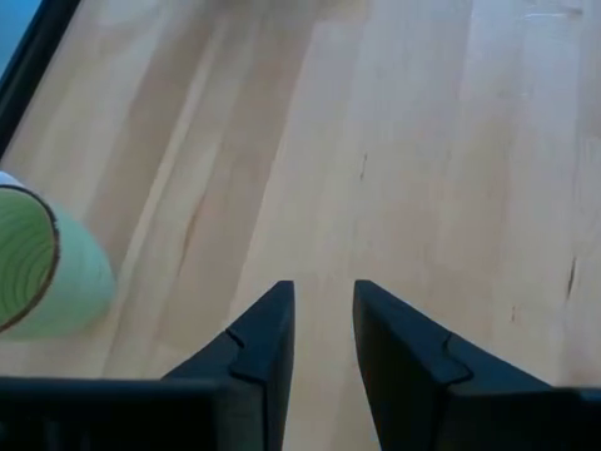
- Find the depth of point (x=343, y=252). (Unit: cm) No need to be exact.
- Roughly 32 cm
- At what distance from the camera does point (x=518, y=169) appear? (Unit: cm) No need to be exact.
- Roughly 34 cm
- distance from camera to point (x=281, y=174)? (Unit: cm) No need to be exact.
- Roughly 34 cm
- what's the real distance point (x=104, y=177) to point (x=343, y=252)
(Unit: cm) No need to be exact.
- Roughly 21 cm
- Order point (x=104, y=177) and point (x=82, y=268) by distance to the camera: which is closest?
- Point (x=82, y=268)
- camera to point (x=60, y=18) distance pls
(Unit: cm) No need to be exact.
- Roughly 39 cm
